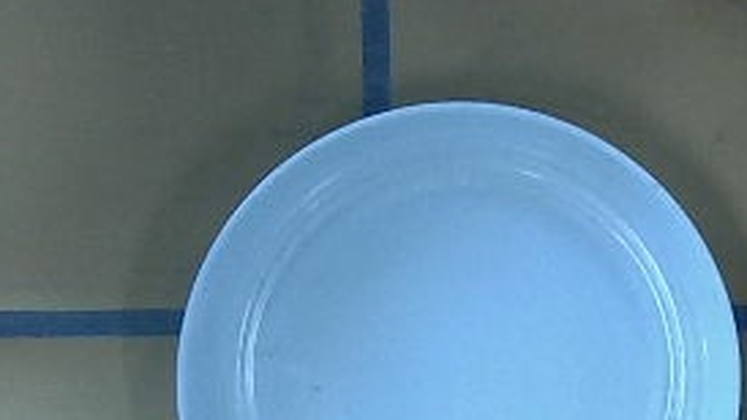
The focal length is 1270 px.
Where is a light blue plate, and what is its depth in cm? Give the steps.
Position in the image: (462, 385)
Edges: (178, 380), (737, 380)
Span in the image = 737 - 178 = 559 px
True span ≈ 20.0 cm
Distance = focal length · true span / span in the image = 1270 · 20.0 / 559 = 45.4 cm
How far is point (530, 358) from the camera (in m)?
0.468
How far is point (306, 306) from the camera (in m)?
0.462
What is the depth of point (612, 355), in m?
0.468
